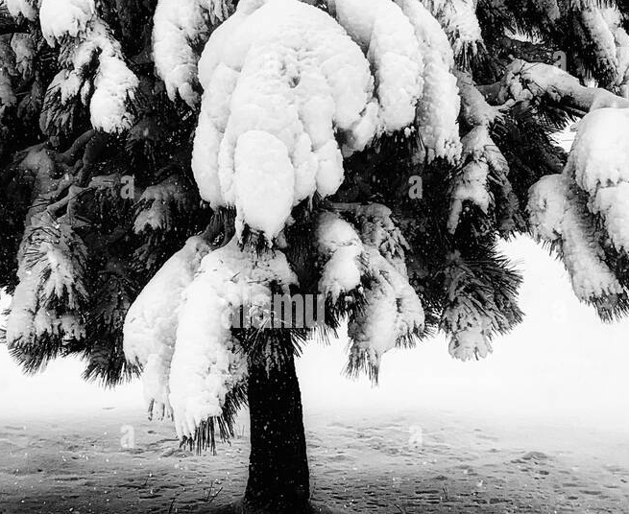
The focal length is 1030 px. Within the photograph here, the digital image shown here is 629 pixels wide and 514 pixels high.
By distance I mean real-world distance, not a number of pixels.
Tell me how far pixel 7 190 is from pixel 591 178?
355 centimetres

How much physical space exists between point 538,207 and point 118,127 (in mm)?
2439

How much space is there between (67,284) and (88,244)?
0.45 meters

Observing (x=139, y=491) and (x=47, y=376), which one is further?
(x=47, y=376)

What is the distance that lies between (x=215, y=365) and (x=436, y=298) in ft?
6.88

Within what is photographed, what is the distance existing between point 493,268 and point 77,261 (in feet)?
8.62

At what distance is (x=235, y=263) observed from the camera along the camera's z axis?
547cm

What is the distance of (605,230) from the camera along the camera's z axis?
19.0 ft

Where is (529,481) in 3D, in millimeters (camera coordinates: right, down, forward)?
(1972, 2061, 9400)

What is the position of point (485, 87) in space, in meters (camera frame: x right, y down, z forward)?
(1.09, -1.07, 6.80)

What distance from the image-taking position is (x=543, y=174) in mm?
6849

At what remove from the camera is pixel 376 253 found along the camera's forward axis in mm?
5739

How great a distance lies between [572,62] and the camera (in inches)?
300

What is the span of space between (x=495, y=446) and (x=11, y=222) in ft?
20.4

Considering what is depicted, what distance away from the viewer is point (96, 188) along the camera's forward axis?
6.39 metres

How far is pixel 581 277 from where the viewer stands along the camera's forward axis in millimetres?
5835

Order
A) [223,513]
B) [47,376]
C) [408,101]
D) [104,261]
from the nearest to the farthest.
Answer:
[408,101], [104,261], [223,513], [47,376]

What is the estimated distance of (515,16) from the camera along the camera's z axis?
7420mm

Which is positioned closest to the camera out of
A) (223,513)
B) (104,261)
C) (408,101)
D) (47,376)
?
(408,101)

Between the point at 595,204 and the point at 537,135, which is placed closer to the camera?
the point at 595,204

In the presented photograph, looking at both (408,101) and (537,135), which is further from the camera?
(537,135)

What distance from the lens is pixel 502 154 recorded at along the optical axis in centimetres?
658

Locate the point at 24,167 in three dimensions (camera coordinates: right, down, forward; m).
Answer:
(-1.82, -0.56, 6.48)
